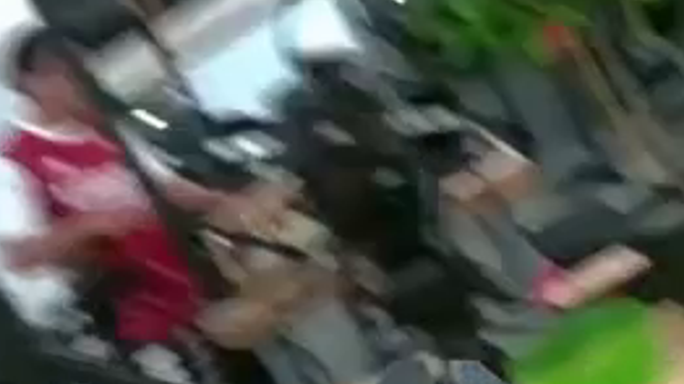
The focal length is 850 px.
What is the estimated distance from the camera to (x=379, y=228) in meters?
0.684

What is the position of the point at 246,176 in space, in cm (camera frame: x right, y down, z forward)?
(-7.0, -1.0, 64.2)

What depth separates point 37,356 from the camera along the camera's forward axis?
773 mm

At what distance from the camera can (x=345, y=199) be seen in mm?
639

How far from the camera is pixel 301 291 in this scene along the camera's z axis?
1.955 metres

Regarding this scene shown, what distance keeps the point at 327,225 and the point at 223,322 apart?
1.358 metres

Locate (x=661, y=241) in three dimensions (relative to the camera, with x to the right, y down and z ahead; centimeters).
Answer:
(24.3, 3.8, 63.9)

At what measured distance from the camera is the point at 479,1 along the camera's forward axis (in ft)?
2.089

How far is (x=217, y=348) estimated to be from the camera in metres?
2.068

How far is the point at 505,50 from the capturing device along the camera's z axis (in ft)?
2.119

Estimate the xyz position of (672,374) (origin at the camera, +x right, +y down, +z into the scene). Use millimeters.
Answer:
(250, 138, 624)

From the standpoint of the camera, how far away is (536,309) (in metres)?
0.803

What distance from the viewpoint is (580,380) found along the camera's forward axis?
0.618 meters
